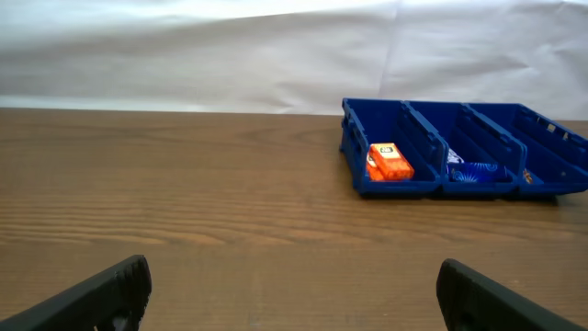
Operator: How far off is the tray at (354, 138) from the hand's fingertips, in inches? Digits only.
Robot: 13.1
Operator: What's the along-axis gap between the gripper tips and the orange candy at (389, 161), in inches? Digits only.
Robot: 11.1
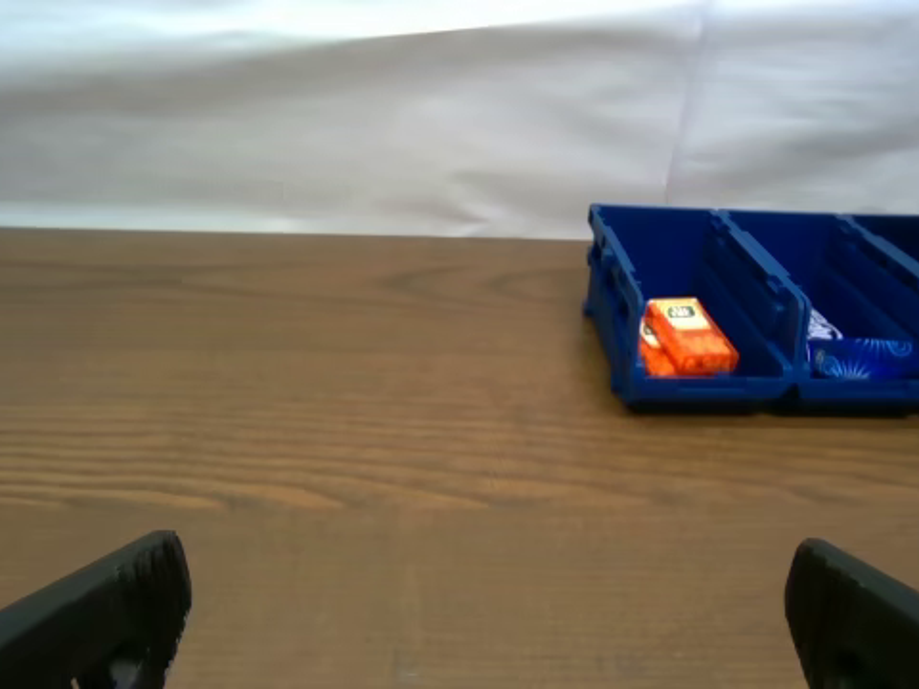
Operator: How far off is the orange candy at (684, 333) from the hand's fingertips, in inches? Digits only.
Robot: 12.6
Operator: What's the along-axis gap between the gripper tips and the blue pack at (862, 358), in inches? Digits only.
Robot: 10.7
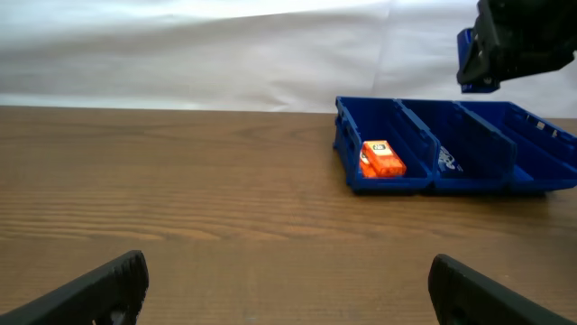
Operator: How far off is the tray at (433, 181) from the hand's fingertips, in inches? Digits only.
Robot: 12.9
